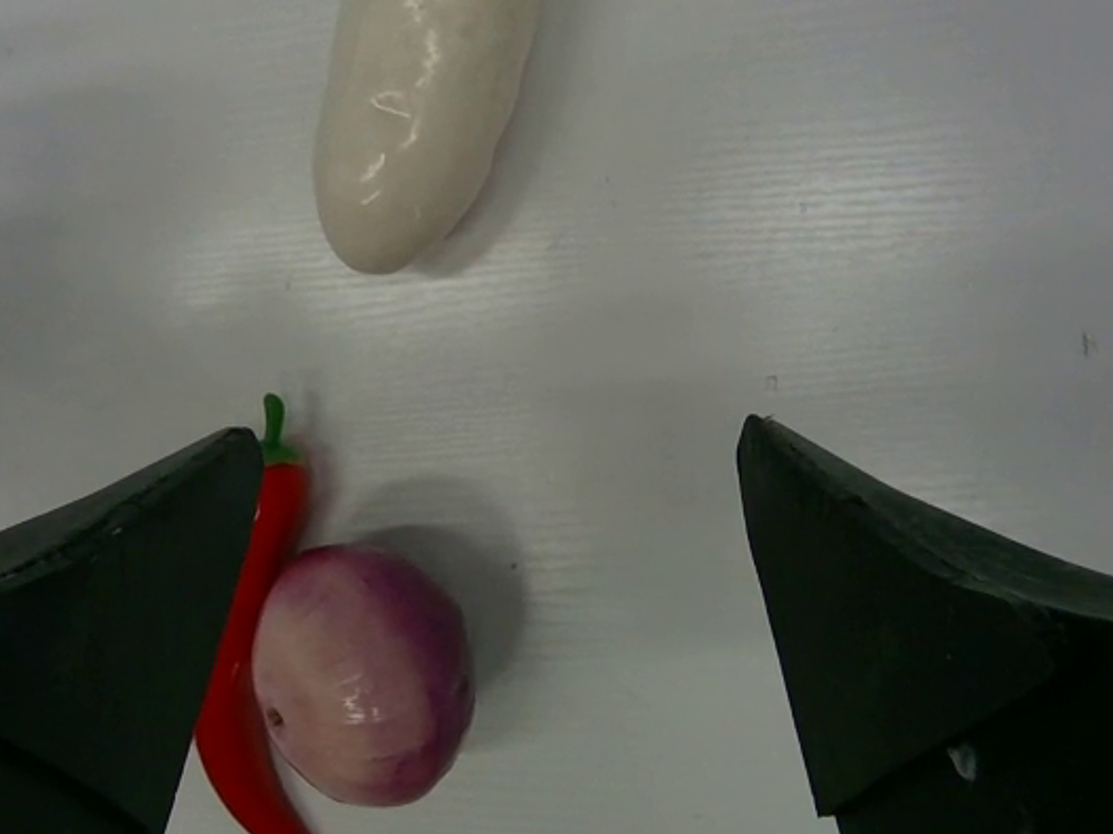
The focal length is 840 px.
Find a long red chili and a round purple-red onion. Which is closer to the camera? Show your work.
Long red chili: pixel (233, 735), depth ≈ 28.6 cm
Round purple-red onion: pixel (364, 687), depth ≈ 22.5 cm
Compare the depths: 22.5 < 28.6
Closer to the camera: round purple-red onion
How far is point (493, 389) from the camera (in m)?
0.282
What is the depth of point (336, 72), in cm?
24.2
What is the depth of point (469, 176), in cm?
24.4
